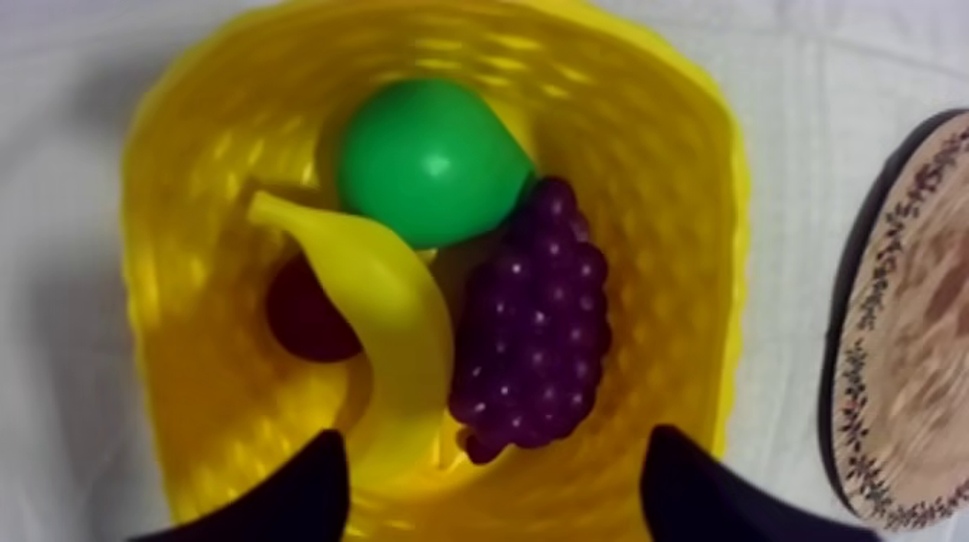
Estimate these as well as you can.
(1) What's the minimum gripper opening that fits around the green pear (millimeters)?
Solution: 70
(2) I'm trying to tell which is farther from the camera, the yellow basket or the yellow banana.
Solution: yellow banana
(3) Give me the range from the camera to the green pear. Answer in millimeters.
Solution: 192
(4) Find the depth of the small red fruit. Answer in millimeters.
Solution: 219
